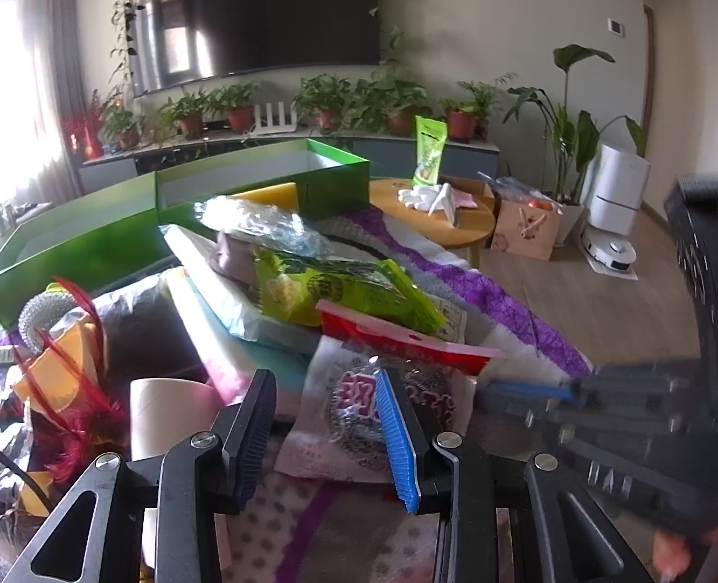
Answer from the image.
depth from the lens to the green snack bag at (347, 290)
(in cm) ~19.6 centimetres
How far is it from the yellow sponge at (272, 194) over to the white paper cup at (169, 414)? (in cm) ~26.1 centimetres
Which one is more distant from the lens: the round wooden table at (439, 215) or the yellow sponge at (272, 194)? The round wooden table
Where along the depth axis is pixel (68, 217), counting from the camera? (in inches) ~14.7 inches
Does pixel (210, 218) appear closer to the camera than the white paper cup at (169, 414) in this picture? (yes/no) No
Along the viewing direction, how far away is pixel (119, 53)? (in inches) ~53.1 inches
